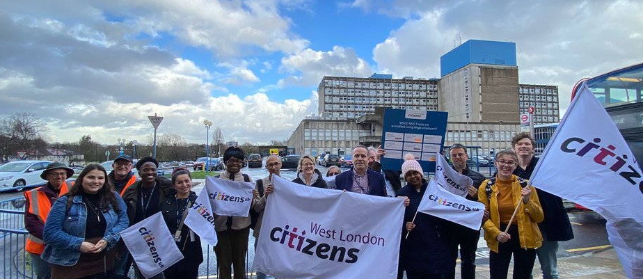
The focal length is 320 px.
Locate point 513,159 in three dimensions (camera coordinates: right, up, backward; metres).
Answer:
(2.11, -0.22, -3.53)

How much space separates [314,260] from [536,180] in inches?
101

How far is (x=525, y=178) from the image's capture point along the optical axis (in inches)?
150

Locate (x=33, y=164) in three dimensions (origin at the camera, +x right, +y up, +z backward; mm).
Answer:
(-15628, -1359, -17737)

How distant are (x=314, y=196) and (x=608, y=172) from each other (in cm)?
297

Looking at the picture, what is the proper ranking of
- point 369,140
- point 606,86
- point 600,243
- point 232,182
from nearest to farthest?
point 232,182
point 600,243
point 606,86
point 369,140

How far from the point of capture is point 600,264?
548cm

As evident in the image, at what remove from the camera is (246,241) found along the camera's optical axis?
421 cm

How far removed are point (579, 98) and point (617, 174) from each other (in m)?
0.84

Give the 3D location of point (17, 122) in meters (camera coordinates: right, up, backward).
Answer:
(-43.94, 2.41, -47.25)

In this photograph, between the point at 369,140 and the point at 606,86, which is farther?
the point at 369,140

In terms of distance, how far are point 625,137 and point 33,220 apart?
11.6 metres

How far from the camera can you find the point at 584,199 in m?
3.10

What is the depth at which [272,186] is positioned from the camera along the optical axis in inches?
158

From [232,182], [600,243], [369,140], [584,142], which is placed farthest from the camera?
[369,140]

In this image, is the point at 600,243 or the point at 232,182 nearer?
the point at 232,182

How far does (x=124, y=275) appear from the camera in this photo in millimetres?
3920

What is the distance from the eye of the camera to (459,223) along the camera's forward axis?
3469mm

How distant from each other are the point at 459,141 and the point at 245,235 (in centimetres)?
7903

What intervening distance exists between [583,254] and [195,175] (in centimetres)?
2481

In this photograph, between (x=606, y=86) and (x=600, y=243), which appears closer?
(x=600, y=243)

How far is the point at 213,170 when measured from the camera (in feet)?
112

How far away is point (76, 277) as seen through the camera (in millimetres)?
3353
